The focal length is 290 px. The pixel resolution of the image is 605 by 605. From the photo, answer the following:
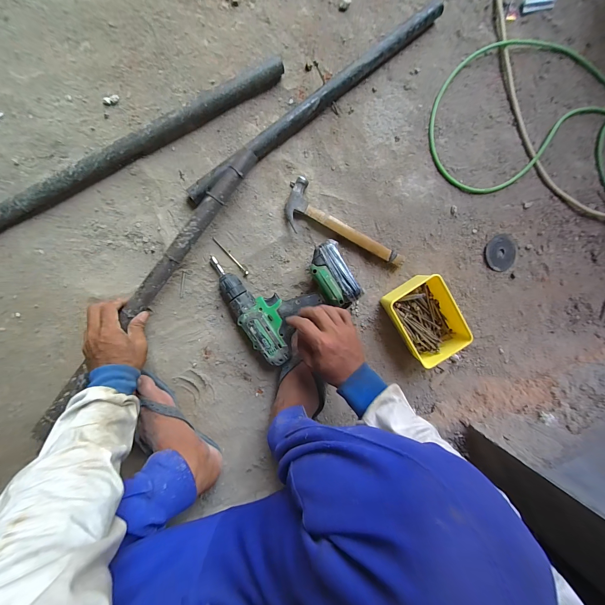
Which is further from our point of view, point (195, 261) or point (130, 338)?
point (195, 261)

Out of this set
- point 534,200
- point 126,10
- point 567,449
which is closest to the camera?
point 567,449

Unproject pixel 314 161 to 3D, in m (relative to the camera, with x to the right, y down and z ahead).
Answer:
(0.023, -0.276, 0.568)

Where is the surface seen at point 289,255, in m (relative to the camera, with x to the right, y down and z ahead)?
(-0.027, -0.095, 0.578)

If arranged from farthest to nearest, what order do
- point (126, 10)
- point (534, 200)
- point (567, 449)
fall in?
point (534, 200) > point (126, 10) > point (567, 449)

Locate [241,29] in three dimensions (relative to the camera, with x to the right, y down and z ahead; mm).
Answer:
(-112, -501, 531)

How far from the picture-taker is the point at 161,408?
508 millimetres

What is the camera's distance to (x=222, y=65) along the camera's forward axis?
530mm

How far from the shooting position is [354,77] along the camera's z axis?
539 mm

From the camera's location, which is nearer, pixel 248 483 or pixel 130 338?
pixel 130 338

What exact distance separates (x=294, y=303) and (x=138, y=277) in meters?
0.29

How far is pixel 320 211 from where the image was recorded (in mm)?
560

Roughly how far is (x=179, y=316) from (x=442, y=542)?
0.51 metres

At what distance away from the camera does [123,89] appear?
1.687 feet

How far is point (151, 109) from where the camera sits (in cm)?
52.4

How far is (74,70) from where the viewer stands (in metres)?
0.50

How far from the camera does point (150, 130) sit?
0.49m

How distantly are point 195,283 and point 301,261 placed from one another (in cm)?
20.8

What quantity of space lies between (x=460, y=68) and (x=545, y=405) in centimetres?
68.2

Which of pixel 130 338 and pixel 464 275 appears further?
pixel 464 275

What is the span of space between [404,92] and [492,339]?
0.55 m

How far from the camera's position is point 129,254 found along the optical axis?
0.53 meters

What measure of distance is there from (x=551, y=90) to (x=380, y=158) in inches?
15.67
